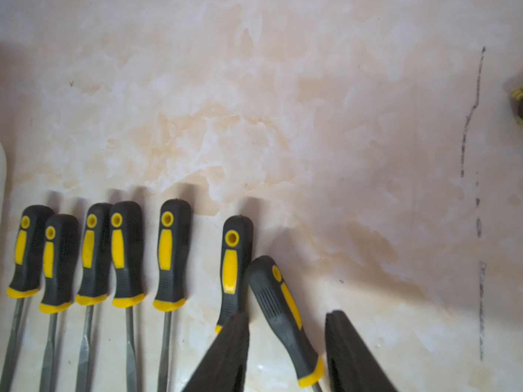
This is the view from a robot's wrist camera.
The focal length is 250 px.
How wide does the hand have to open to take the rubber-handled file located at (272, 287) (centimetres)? Around 1.6 centimetres across.
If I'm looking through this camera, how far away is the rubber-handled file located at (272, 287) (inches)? Depth: 5.0 inches.
